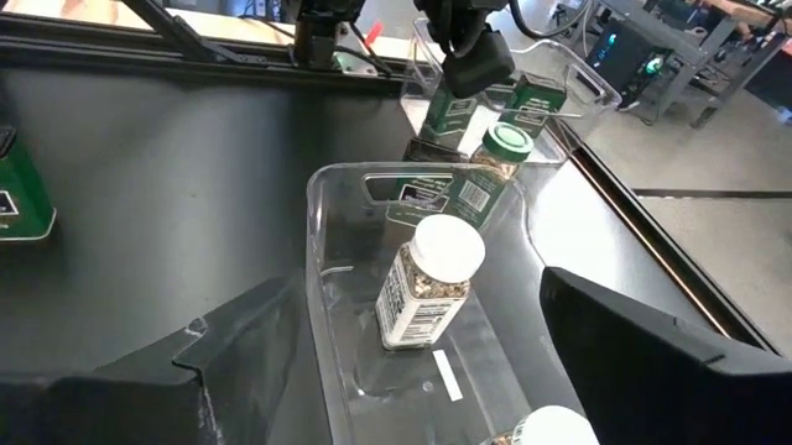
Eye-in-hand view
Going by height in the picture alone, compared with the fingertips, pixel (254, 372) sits lower.
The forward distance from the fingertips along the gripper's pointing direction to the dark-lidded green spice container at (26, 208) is 166 millimeters.
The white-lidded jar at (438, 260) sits 130 millimeters from the gripper's fingertips.
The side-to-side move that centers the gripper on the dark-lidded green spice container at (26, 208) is 267 millimeters left.
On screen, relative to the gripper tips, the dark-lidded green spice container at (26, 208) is higher.
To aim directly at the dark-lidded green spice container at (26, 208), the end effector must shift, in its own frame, down.
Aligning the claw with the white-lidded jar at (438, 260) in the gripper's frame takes 14 millimeters right and 50 millimeters down.
